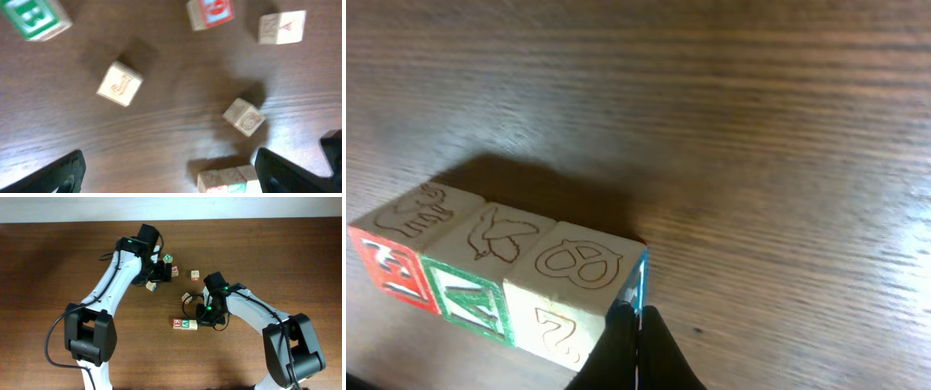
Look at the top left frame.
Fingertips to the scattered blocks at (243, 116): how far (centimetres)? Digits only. 13.5
